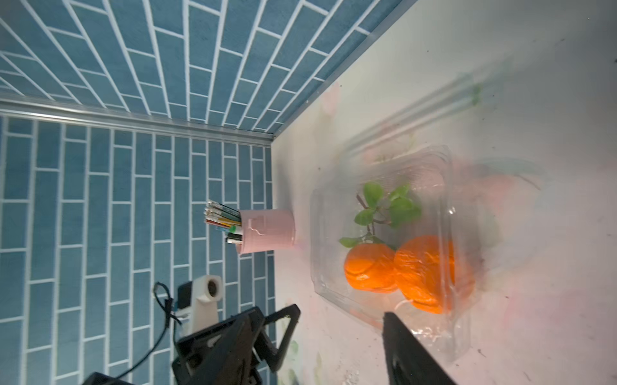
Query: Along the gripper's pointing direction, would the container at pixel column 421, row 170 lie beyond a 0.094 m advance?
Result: Yes
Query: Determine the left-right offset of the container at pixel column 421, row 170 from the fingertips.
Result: It comes to 0.112 m right.
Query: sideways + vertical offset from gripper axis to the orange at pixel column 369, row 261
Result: You'd move 0.056 m right and 0.057 m down.
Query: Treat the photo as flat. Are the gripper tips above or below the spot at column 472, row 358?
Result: In the photo, the gripper tips are above the spot at column 472, row 358.
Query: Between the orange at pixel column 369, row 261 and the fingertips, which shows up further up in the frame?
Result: In the frame, the orange at pixel column 369, row 261 appears further up.
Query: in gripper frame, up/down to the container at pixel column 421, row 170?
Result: 0.012 m up relative to the gripper axis.
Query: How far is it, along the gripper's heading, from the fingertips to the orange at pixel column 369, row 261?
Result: Approx. 0.102 m.
